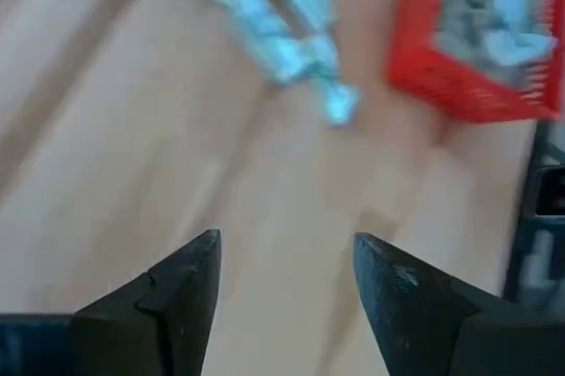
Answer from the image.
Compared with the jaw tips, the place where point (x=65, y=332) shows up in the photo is lower.
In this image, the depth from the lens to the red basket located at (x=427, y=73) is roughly 204 mm.
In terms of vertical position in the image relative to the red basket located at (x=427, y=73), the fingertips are further down.
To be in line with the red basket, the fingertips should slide 91 mm to the right.
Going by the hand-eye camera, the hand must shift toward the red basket up.
